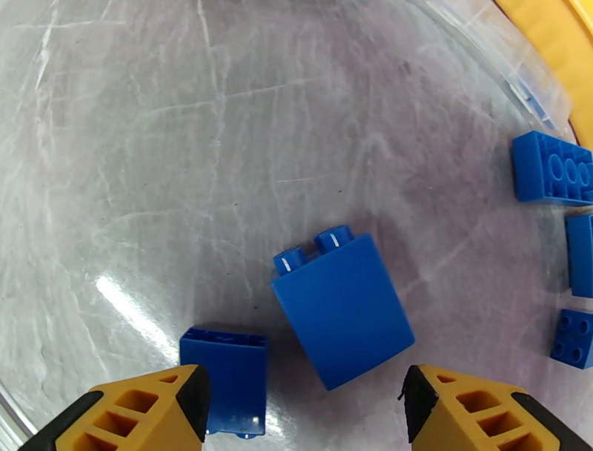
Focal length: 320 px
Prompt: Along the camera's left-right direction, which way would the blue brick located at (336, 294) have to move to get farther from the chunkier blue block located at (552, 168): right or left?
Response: left

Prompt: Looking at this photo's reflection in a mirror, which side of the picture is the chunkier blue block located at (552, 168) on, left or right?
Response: left

